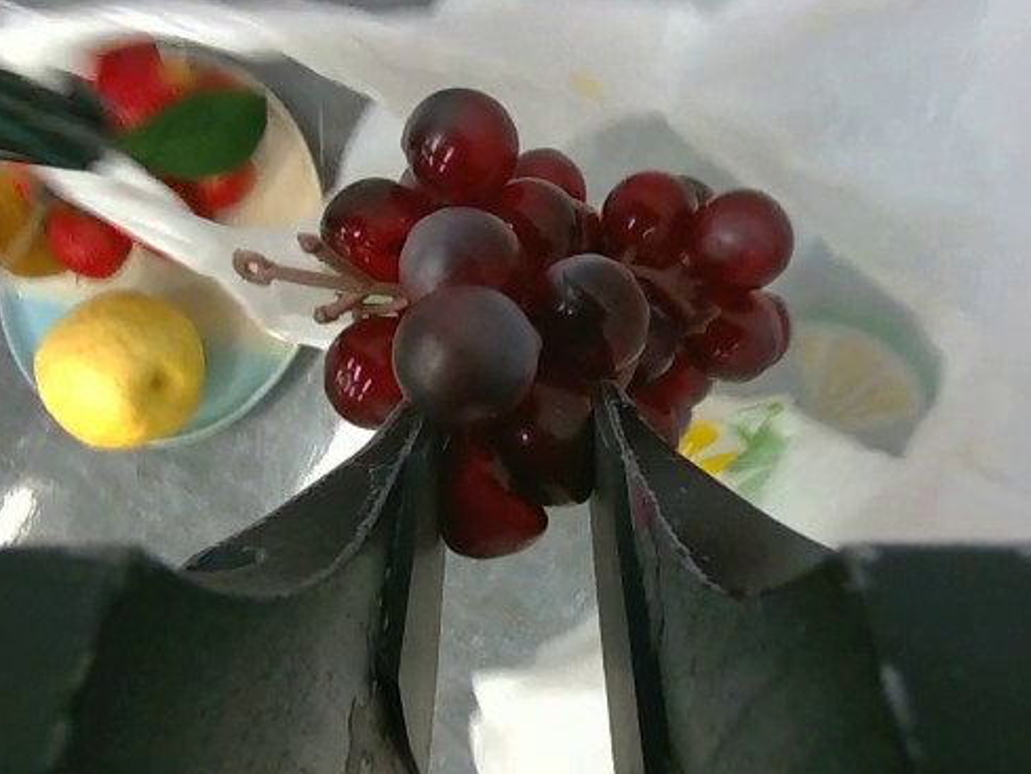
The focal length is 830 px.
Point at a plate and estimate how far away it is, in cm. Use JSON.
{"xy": [247, 359], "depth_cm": 42.4}
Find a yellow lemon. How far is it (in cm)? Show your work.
Location: (121, 359)
Opposite edges: (97, 299), (145, 441)
Span in the image = √((145 - 97)² + (441 - 299)²) = 150 px
True span ≈ 6.9 cm
Depth = focal length × true span / span in the image = 830 × 6.9 / 150 = 38.2 cm
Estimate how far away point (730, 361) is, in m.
0.17
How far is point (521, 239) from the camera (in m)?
0.15
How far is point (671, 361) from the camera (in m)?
0.17
